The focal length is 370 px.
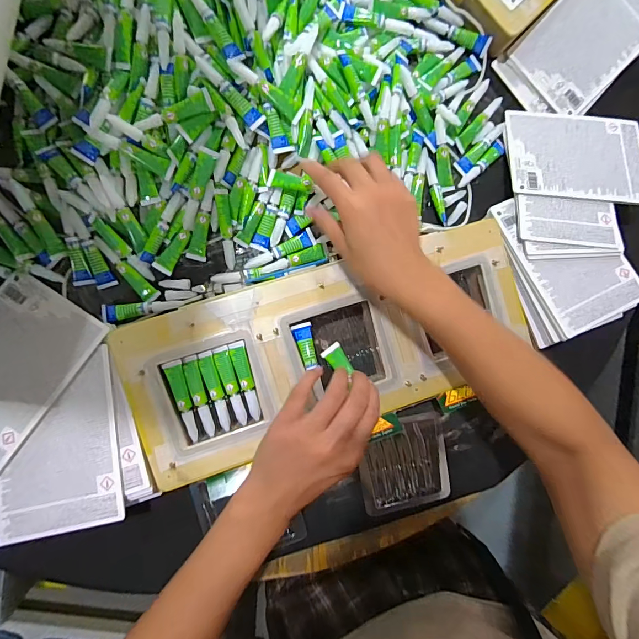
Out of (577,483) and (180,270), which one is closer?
(577,483)

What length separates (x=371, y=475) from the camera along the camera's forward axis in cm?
42.8

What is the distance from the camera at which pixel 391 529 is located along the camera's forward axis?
451 mm

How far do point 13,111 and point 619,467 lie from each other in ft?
2.053

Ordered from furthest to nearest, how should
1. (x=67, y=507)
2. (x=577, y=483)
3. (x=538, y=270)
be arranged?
(x=538, y=270), (x=67, y=507), (x=577, y=483)

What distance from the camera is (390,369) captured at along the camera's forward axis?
1.321 ft

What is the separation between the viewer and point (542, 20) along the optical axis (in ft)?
1.456

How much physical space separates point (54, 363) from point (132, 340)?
0.269ft

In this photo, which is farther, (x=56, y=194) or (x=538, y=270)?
(x=538, y=270)

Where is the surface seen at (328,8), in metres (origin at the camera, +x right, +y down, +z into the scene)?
(0.010, -0.325, 0.392)

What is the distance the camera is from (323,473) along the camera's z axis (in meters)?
0.291

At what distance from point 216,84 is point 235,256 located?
0.168m

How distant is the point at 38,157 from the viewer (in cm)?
36.8

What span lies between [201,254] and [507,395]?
1.085ft

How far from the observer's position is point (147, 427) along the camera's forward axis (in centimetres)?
36.6

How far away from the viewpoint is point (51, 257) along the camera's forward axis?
377mm

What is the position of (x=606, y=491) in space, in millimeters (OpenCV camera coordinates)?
(211, 127, 275)

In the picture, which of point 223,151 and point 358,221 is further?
point 223,151

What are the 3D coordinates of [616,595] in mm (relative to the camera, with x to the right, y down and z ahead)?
(182, 169, 229)

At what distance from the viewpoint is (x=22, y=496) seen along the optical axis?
0.354 metres

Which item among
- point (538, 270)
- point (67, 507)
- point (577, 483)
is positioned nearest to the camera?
point (577, 483)

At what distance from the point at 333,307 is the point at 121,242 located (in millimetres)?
227

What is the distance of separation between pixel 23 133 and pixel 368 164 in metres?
0.337
